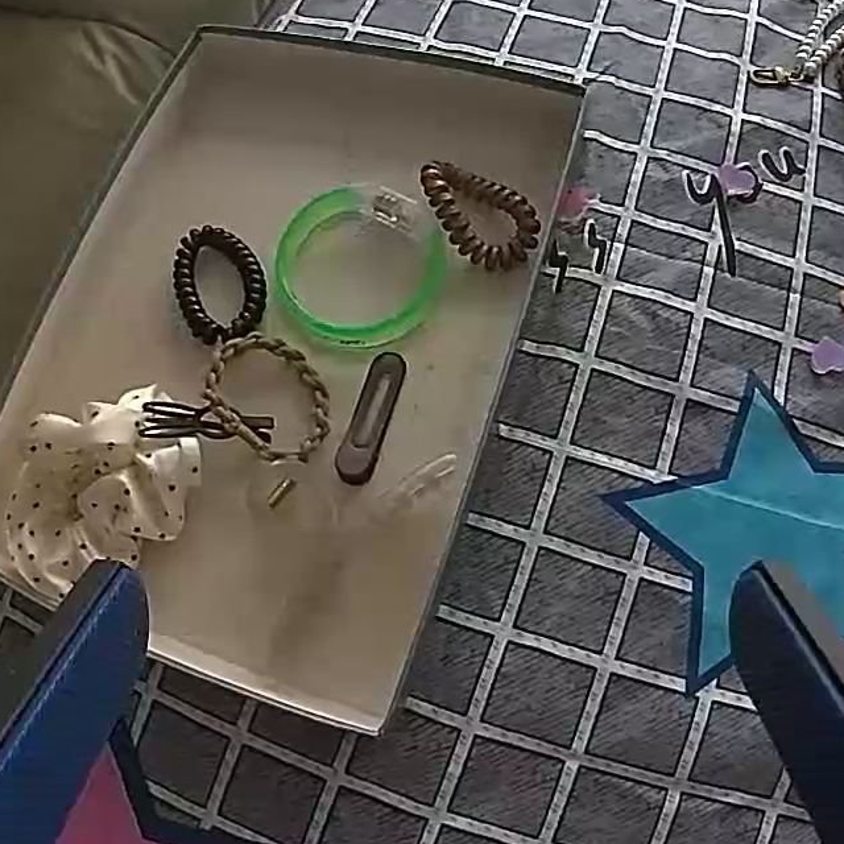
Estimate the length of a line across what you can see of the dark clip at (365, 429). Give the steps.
Actual size ≈ 6.0 cm
Endpoints: (348, 484), (391, 352)
Size in pixels = √((391 − 348)² + (484 − 352)²) = 139 px
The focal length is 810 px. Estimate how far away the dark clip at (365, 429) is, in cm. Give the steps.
Distance from the camera = focal length × actual size / size in pixels = 810 × 6.0 / 139 = 35.0 cm
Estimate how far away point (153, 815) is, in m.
0.288
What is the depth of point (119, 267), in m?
0.383
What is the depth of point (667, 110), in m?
0.395
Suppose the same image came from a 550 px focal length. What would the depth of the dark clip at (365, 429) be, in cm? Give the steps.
Distance from the camera = focal length × actual size / size in pixels = 550 × 6.0 / 139 = 23.7 cm
